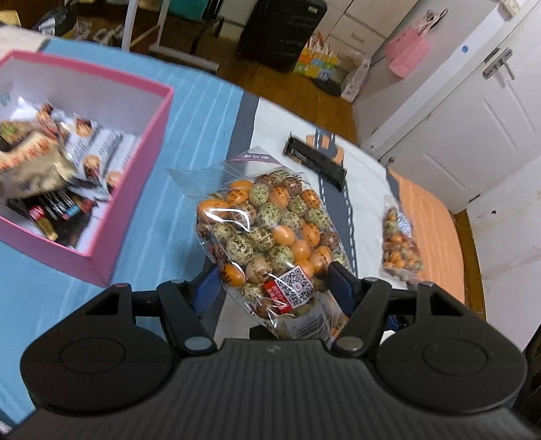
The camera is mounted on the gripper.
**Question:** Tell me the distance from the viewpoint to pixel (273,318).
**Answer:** ~5.3 inches

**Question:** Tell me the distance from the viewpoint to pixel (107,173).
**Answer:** ~10.2 inches

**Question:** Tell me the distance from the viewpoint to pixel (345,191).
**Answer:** ~17.6 inches

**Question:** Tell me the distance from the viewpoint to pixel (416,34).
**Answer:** ~36.5 inches

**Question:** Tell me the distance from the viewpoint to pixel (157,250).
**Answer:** ~10.6 inches

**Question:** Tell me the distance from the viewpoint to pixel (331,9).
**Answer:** ~45.8 inches

